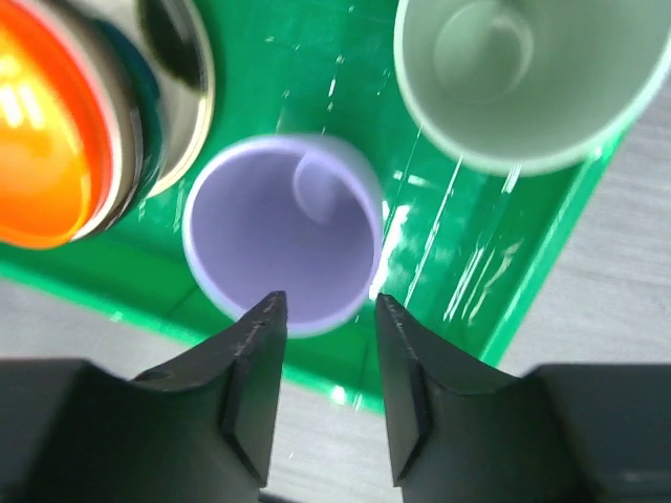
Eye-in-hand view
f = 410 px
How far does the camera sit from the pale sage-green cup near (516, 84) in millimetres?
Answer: approximately 211 mm
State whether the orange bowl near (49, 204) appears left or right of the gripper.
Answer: left
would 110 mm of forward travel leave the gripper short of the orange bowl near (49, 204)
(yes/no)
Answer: no
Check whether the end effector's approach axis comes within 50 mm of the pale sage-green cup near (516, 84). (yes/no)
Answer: no
